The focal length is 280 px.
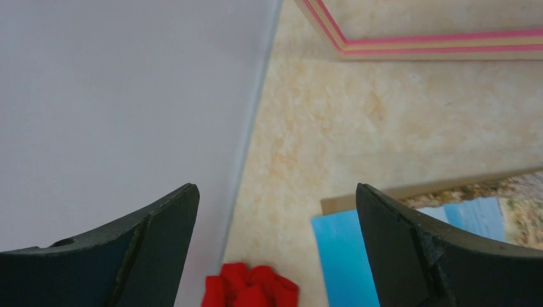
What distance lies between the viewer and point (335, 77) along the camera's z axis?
1.449 feet

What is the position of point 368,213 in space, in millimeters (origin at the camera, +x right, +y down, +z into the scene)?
(42, 28, 127)

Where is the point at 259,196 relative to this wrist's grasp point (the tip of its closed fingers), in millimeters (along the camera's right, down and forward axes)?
(-34, 67, 404)

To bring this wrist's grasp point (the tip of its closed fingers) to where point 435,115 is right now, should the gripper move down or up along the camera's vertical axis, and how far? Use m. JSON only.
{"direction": "up", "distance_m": 0.066}

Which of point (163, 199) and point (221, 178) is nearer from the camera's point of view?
point (163, 199)

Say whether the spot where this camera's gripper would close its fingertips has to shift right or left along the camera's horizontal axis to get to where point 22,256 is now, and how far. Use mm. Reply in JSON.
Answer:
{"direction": "left", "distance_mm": 43}

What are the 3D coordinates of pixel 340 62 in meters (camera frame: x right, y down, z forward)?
(0.102, -0.144, 0.437)

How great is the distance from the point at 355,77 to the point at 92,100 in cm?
39.3

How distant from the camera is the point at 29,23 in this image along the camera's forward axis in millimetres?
342

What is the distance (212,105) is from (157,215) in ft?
1.51

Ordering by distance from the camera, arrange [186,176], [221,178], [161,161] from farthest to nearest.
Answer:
[221,178]
[186,176]
[161,161]

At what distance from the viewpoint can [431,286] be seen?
0.251ft

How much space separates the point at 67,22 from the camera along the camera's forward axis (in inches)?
14.33

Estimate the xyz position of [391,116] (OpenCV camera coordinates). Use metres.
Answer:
(0.156, -0.051, 0.372)

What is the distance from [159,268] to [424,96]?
354 millimetres

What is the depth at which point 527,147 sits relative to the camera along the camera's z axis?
0.893 feet

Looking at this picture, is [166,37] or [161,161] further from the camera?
[161,161]

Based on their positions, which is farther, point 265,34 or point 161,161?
point 265,34

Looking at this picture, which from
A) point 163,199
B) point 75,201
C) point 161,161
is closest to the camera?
point 163,199

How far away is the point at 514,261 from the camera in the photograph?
5.0cm

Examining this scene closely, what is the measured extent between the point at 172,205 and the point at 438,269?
94 mm

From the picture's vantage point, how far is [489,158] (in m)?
0.29

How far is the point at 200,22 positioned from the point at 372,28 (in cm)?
28.5

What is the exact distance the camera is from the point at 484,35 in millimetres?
304

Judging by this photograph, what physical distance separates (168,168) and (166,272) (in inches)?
17.25

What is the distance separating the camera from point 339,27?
441 millimetres

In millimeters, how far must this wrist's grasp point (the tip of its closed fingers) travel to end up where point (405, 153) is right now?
267
